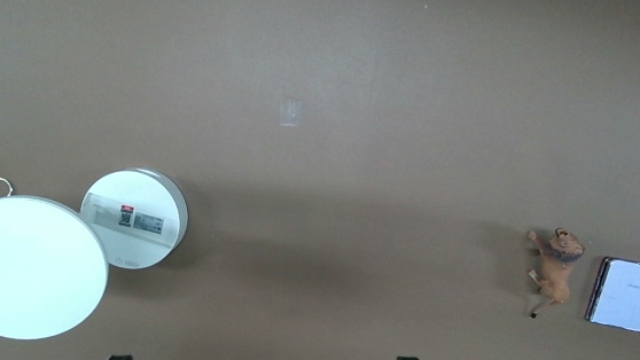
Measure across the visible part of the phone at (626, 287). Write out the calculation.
True size ≈ 8.9 cm
Edges: (618, 328), (632, 261)
Size in pixels = √((632 - 618)² + (328 - 261)²) = 68 px
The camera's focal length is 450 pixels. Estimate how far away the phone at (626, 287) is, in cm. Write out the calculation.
Distance = focal length × true size / size in pixels = 450 × 8.9 / 68 = 58.9 cm
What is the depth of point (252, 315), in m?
0.57
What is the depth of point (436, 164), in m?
0.54
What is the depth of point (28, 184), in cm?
54.5
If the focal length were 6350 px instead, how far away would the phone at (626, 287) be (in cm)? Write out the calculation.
Distance = focal length × true size / size in pixels = 6350 × 8.9 / 68 = 831.1 cm
